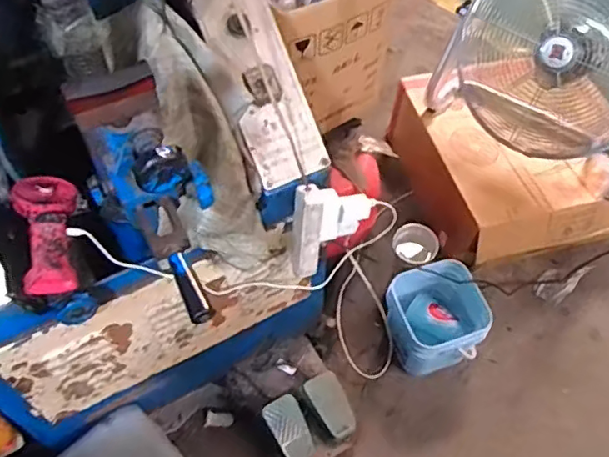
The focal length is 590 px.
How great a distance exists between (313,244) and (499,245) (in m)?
0.677

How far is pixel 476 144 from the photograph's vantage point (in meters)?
1.624

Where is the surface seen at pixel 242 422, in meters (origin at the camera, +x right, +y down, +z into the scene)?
(-0.145, 0.460, 1.415)

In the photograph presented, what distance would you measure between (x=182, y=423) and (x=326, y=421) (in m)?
0.339

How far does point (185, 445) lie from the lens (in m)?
1.359

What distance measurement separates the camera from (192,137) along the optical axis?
36.64 inches

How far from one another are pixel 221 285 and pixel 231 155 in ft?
0.857

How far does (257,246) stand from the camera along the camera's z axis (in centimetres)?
101.4

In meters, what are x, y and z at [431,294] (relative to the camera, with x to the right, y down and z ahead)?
(0.331, 0.172, 1.516)

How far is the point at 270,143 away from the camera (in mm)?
984

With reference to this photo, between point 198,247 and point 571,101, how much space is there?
105.2cm

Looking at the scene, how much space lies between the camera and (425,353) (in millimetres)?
1340

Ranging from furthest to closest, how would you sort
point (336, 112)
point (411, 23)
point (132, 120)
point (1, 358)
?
point (411, 23), point (336, 112), point (1, 358), point (132, 120)

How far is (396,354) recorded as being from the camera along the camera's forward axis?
4.794 ft

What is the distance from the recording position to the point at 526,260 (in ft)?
5.505

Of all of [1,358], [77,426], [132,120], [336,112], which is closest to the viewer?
[132,120]

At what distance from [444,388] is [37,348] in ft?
3.008

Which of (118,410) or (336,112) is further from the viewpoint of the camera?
(336,112)

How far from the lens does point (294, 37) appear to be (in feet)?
3.841

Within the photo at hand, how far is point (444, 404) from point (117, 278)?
856 millimetres

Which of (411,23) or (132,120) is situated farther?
(411,23)

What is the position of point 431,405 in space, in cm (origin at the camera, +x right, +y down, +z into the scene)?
(30.7, 42.6, 140.6)

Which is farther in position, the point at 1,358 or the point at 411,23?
the point at 411,23
